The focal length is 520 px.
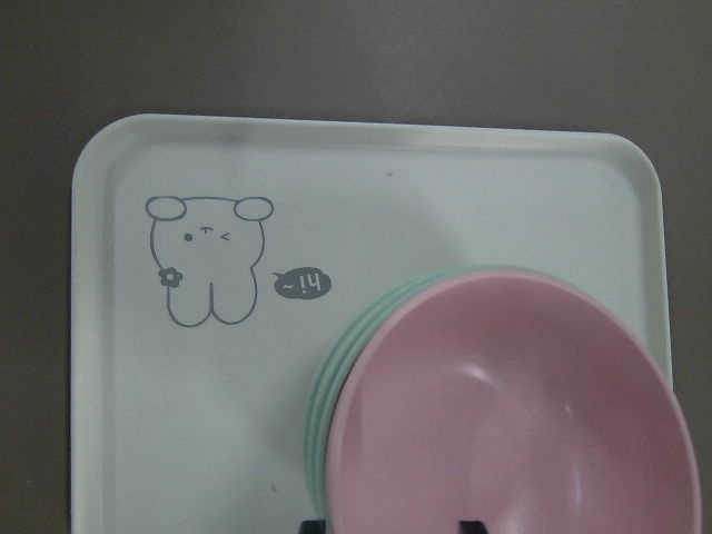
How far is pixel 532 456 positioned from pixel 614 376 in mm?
49

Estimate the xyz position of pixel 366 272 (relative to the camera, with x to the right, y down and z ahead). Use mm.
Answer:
(5, 1, 267)

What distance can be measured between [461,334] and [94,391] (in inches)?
6.54

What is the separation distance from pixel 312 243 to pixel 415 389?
0.306 ft

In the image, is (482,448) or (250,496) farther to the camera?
(250,496)

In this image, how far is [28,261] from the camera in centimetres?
23.5

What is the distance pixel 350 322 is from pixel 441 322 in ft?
0.24

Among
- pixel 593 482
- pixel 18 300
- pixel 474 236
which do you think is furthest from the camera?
pixel 474 236

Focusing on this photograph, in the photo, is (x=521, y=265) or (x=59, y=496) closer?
(x=59, y=496)

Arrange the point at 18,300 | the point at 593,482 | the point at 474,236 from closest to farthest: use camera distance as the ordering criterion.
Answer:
the point at 593,482 → the point at 18,300 → the point at 474,236

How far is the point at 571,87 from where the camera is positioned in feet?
0.98

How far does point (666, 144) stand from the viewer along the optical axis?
311 millimetres

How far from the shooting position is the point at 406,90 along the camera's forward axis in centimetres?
27.8

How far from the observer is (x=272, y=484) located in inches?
9.86

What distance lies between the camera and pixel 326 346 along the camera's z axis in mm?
260

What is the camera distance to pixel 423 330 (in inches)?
7.74

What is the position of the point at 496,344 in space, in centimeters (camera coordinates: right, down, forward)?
(5.8, 3.1, 21.3)

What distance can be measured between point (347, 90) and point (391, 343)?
145 mm

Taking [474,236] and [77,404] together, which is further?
[474,236]

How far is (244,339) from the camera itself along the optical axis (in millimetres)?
252

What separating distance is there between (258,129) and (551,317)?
162 mm

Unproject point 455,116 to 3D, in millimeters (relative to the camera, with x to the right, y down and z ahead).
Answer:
(54, -84, 283)

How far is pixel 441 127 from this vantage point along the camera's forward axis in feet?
0.90
